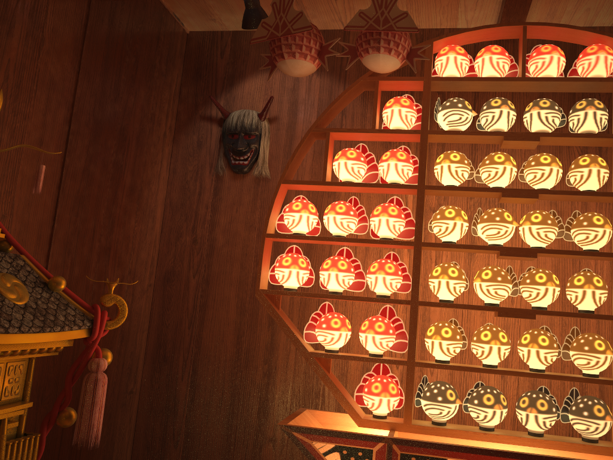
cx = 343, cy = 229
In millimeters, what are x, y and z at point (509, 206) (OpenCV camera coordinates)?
(807, -112, 2577)

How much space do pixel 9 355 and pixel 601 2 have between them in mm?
2686

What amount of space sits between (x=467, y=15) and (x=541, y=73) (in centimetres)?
77

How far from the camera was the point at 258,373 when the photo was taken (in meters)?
2.64

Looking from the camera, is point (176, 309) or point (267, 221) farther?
point (176, 309)

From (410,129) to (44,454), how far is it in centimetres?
191

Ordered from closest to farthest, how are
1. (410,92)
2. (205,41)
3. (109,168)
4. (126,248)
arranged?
(109,168), (126,248), (410,92), (205,41)

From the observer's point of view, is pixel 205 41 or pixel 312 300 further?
pixel 205 41

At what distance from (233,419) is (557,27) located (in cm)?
228

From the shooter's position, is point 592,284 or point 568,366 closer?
point 592,284

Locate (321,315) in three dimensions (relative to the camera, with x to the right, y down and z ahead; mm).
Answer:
(-89, 340, 2106)

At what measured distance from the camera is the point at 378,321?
197 cm

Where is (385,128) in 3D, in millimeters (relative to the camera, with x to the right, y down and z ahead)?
(179, -429, 2237)

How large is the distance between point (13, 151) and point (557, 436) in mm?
2151

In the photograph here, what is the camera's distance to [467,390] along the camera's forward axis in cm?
247

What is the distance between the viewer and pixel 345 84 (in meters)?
2.82

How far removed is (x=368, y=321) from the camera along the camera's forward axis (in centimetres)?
199

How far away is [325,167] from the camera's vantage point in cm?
210

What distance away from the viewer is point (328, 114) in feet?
7.09

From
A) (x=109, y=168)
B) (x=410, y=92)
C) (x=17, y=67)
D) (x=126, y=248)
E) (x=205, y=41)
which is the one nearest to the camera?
(x=17, y=67)

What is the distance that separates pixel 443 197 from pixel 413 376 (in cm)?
103

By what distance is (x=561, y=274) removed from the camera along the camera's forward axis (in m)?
2.49

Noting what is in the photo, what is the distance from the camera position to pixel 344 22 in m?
2.80
